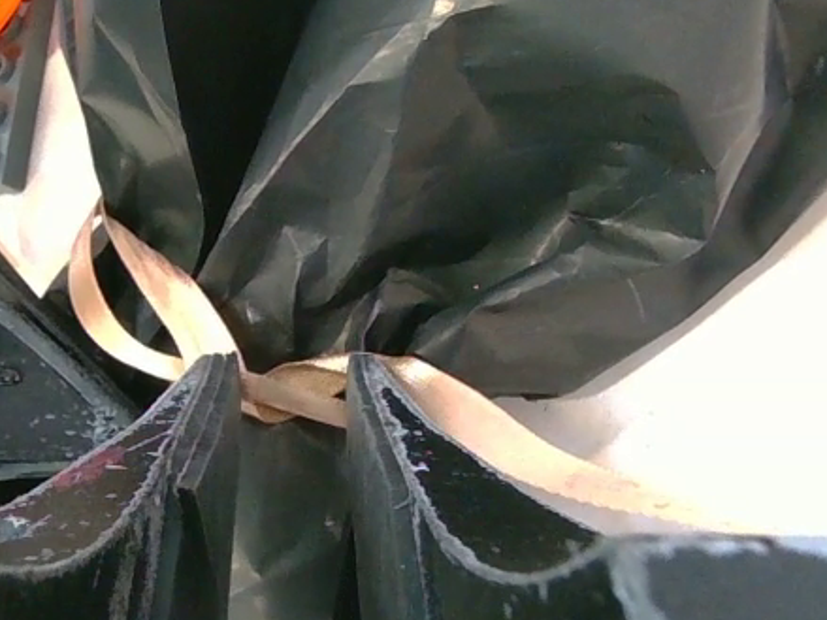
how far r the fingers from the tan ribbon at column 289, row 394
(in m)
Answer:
0.007 m
